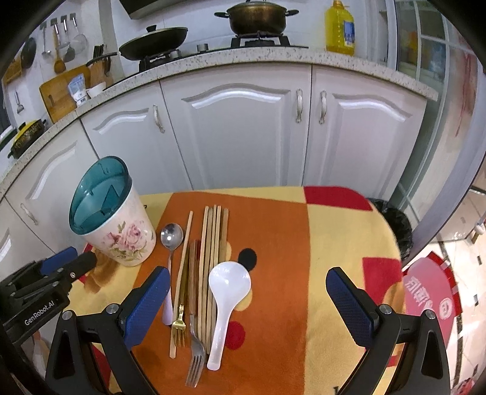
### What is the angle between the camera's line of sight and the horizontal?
Approx. 44°

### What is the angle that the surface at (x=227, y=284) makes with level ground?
Approx. 21°

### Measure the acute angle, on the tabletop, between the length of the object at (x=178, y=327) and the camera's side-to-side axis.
Approx. 88°

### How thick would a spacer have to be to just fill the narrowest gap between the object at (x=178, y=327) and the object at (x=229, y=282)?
Approx. 35mm

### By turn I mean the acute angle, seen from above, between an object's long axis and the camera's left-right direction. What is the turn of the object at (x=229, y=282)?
Approx. 88°

